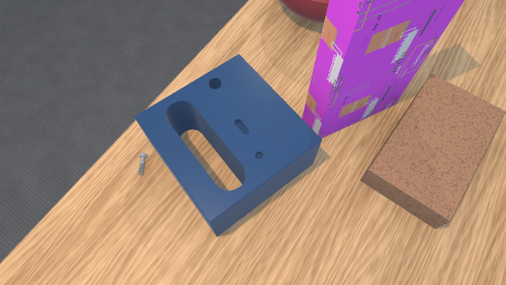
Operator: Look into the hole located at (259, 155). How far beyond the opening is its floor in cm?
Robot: 0.4
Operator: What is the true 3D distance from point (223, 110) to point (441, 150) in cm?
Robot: 16.5
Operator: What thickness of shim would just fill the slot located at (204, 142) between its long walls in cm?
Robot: 2.2
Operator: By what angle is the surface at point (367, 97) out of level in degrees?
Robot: 90
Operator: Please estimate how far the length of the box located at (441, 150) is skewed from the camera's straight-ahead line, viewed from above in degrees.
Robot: 39
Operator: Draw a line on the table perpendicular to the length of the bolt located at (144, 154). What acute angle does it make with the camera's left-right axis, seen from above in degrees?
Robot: 2
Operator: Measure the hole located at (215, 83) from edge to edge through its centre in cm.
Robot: 1.0
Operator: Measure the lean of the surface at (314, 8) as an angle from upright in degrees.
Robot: 8
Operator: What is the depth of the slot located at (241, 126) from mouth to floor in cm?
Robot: 0.4
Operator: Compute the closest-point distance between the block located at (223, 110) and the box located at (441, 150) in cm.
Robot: 3.9
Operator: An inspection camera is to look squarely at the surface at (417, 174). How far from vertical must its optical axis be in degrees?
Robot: 0
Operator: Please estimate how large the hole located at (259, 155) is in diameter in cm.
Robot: 0.6
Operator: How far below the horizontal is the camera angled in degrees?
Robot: 63
